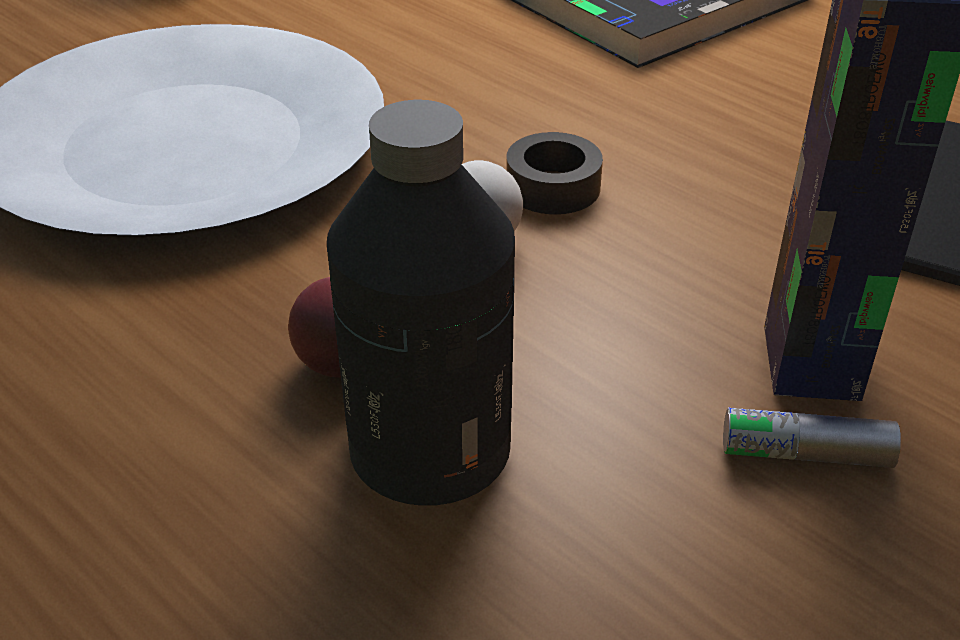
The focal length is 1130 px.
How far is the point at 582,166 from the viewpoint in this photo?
0.576m

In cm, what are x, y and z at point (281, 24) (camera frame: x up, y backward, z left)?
(19.6, -74.7, 13.2)

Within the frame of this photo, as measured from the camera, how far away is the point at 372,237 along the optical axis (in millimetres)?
364

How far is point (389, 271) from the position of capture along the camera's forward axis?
0.363m

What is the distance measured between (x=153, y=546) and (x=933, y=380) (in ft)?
1.067

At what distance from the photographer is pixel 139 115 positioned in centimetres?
64.7

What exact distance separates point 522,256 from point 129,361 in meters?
0.189

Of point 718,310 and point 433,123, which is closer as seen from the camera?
point 433,123

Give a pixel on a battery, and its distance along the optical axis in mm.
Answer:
(812,437), 433 mm

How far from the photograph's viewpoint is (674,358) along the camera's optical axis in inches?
19.36

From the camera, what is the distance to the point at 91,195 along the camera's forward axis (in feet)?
1.909

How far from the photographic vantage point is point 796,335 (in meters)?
0.451

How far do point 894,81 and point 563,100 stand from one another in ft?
1.009

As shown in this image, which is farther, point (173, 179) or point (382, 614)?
point (173, 179)

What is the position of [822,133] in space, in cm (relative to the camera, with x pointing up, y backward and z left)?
(6.8, -40.9, -12.4)

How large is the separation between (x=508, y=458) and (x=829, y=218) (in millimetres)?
153

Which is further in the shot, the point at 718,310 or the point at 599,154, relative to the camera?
the point at 599,154

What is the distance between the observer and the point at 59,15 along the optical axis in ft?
2.487
